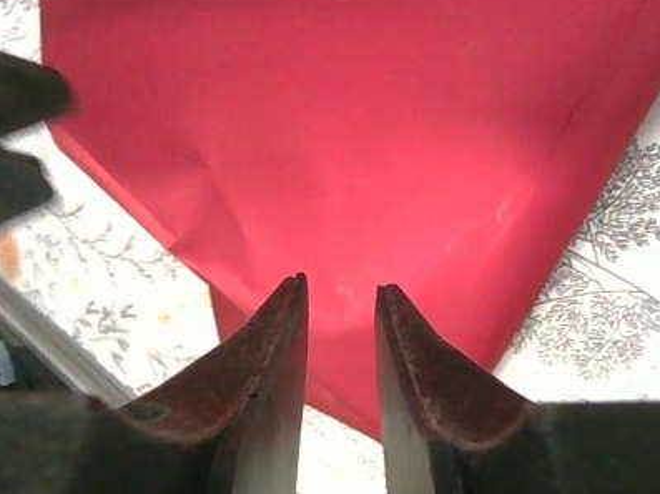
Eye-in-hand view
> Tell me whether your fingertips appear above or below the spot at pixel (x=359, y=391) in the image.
Above.
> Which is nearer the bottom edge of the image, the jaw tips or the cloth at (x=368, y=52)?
The jaw tips.
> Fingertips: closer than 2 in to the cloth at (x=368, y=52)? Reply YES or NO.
NO.
